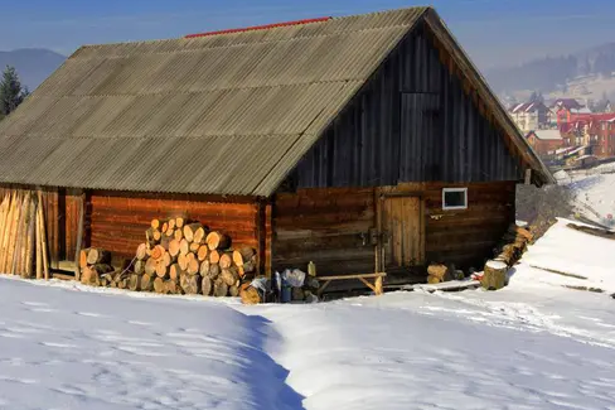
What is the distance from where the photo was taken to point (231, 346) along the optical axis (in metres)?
12.6

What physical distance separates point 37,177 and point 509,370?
15.0 meters

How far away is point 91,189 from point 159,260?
3.47 m

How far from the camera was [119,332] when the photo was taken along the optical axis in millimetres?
12821

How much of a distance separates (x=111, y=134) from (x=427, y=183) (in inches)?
332

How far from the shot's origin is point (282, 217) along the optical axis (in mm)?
18729

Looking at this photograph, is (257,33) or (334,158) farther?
(257,33)

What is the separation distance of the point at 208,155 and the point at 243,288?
3.39m

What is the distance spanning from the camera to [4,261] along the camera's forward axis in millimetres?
24829

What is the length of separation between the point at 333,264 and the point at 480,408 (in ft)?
32.0

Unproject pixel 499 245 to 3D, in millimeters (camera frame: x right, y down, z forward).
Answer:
(5009, 1050, 22945)

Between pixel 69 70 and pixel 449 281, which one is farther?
pixel 69 70

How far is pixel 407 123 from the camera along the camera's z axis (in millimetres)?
20474

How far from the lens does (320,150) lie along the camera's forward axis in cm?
1862

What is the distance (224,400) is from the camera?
9.67m

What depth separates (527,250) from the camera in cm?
2227

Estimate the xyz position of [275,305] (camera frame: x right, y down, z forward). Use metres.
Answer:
(-0.63, 1.98, 17.38)

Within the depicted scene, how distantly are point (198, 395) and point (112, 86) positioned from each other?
18107 millimetres

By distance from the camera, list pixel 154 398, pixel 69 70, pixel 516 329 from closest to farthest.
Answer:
pixel 154 398
pixel 516 329
pixel 69 70

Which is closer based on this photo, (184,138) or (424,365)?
(424,365)

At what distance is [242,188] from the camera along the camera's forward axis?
1780 centimetres

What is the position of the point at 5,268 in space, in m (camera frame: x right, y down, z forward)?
(-8.46, 1.76, 24.77)

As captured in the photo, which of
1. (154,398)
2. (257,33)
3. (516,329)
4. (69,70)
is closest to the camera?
(154,398)
